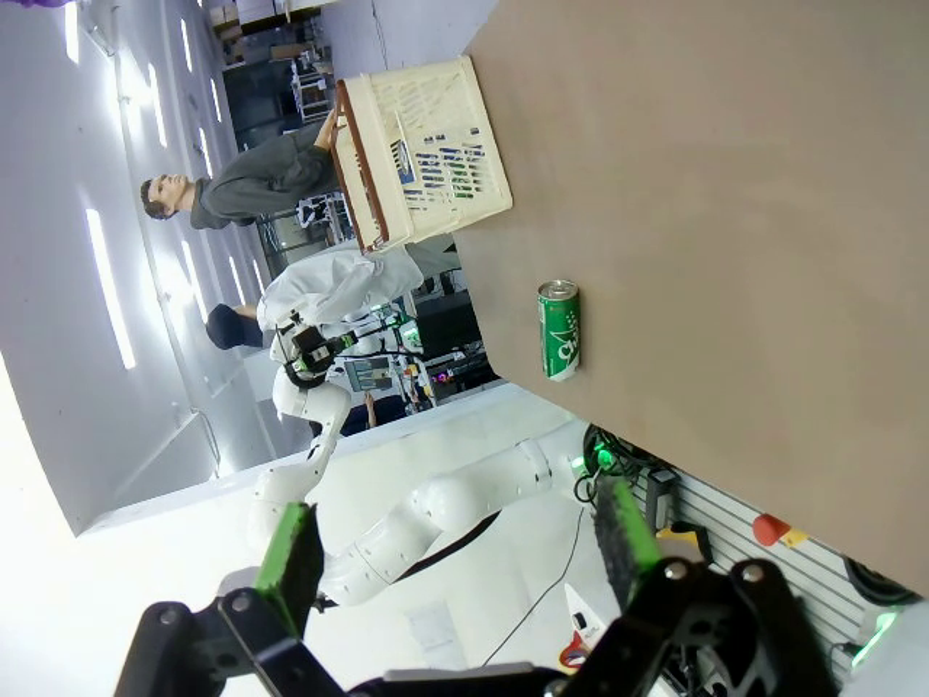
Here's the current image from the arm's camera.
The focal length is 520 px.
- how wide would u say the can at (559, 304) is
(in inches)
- around 2.0 inches
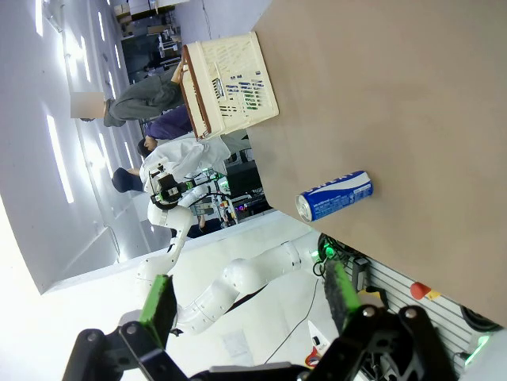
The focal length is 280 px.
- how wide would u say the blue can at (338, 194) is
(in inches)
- around 2.0 inches
